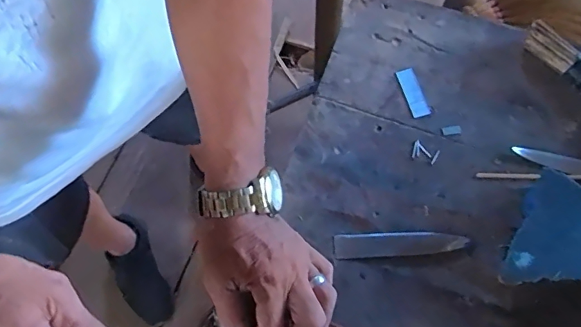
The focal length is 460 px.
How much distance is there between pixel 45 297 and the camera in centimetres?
29.7

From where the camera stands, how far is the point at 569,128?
0.502 metres

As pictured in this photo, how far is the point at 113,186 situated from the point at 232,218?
2.804 feet

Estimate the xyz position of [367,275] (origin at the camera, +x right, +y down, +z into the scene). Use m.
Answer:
(0.077, 0.112, 0.458)

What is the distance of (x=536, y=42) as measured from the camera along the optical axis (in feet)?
1.699

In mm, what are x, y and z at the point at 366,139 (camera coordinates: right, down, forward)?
(85, -27, 506)

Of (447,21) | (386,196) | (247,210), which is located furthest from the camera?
(447,21)

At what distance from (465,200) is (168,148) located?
897 mm

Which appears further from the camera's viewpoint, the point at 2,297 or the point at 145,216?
the point at 145,216

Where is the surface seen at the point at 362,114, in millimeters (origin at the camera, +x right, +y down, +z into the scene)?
(82, -55, 516)

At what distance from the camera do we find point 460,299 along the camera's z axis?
17.52 inches

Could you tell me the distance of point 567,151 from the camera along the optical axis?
497 millimetres

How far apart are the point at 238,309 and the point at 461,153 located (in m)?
0.287

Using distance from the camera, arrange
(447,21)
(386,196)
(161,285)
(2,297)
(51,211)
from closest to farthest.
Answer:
(2,297), (386,196), (447,21), (51,211), (161,285)

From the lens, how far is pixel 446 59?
53.6cm

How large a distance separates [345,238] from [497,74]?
10.31 inches

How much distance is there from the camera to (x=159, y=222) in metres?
1.151

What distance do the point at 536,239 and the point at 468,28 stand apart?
10.35 inches

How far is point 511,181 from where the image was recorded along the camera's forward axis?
48.2cm

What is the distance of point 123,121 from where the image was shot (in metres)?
0.560

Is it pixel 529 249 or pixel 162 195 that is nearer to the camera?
pixel 529 249

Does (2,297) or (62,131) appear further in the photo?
(62,131)

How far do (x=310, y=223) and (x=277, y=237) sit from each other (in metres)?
0.086
